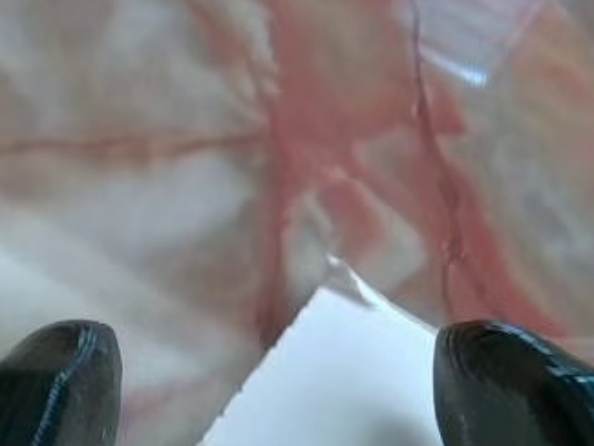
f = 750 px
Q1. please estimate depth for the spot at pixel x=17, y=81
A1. 5.8 inches

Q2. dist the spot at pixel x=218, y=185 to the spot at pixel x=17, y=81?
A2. 1.8 inches

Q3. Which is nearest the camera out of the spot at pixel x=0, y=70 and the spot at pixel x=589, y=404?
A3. The spot at pixel x=589, y=404

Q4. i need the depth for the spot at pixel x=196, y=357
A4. 4.6 inches

